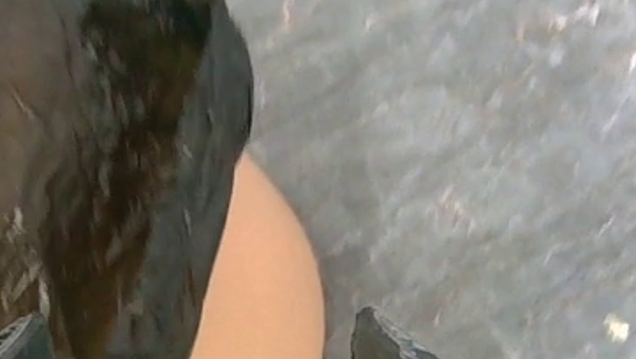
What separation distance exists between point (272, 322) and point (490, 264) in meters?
0.111

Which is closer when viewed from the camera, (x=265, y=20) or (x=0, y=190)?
(x=0, y=190)

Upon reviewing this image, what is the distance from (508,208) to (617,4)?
4.24 inches

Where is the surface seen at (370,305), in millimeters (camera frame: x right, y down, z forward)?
(24, 60, 364)

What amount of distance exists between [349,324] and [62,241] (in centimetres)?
22.0

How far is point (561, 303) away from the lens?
0.334 m

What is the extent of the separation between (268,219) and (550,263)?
123mm

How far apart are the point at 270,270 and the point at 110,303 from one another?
132 millimetres

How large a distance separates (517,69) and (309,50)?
11.4cm

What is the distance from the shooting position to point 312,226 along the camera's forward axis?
391 mm

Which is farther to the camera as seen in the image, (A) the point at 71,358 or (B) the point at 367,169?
(B) the point at 367,169

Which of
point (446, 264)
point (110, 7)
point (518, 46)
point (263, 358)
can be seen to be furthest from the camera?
point (518, 46)

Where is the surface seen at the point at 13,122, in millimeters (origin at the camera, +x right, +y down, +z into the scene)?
(-65, -12, 157)

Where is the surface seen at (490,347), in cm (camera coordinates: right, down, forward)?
(7.3, 7.3, 33.6)

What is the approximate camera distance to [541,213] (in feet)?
1.154

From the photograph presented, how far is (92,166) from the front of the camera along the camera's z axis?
0.173m

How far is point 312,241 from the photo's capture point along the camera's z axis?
388 millimetres

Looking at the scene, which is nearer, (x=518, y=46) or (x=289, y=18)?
(x=518, y=46)

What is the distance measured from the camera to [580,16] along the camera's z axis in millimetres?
383

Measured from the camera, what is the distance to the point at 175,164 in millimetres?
186

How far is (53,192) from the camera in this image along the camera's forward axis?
0.533 feet

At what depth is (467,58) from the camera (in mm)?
396

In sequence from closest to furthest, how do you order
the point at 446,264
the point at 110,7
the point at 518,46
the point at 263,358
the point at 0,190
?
1. the point at 0,190
2. the point at 110,7
3. the point at 263,358
4. the point at 446,264
5. the point at 518,46
